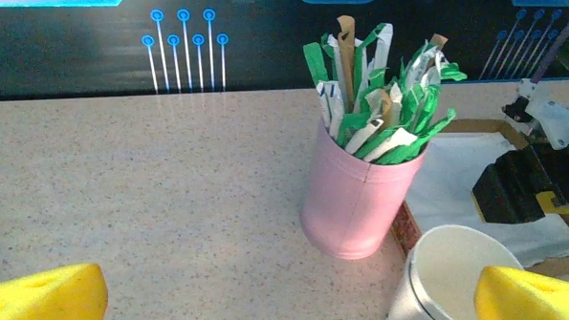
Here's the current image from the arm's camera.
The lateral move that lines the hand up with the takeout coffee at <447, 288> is 14.8 cm to the right.
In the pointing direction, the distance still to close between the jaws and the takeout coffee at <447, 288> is 18.4 cm.
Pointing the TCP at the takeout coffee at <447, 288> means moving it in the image down.
